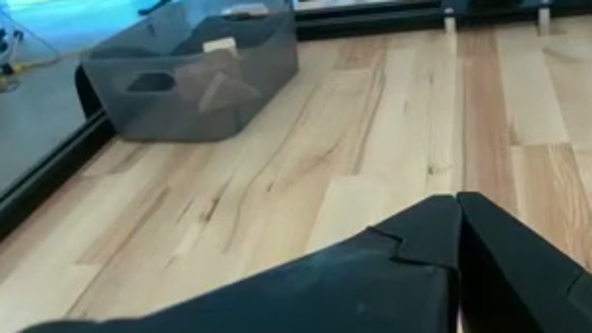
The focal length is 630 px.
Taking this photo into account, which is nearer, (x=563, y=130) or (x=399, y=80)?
(x=563, y=130)

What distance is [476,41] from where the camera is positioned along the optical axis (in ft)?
2.157

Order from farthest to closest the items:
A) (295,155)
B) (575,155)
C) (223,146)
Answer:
(223,146), (295,155), (575,155)

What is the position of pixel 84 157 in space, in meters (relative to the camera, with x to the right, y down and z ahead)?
(-0.181, -0.009, 0.580)

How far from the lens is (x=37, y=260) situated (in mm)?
455

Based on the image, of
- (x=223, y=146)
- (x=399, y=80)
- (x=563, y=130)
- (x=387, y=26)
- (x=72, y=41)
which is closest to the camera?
(x=563, y=130)

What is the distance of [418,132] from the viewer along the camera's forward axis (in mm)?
504

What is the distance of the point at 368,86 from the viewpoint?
0.610 meters

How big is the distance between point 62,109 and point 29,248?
299.4 cm

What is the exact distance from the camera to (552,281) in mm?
69

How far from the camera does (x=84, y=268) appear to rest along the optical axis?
433mm

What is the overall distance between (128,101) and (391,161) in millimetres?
245

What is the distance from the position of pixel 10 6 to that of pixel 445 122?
5077mm

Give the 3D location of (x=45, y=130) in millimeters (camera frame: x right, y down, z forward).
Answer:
(-1136, -174, 3090)

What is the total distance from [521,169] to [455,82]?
0.170 m

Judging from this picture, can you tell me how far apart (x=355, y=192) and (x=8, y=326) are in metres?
0.222

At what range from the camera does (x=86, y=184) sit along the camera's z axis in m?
0.542

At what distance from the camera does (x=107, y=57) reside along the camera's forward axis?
2.055ft

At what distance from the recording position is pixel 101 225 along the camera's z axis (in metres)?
0.476

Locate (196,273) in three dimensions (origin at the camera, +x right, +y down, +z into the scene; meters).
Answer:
(-0.058, 0.065, 0.402)

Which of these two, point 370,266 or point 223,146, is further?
point 223,146

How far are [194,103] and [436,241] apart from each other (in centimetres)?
48.3

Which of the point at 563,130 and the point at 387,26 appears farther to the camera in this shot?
the point at 387,26
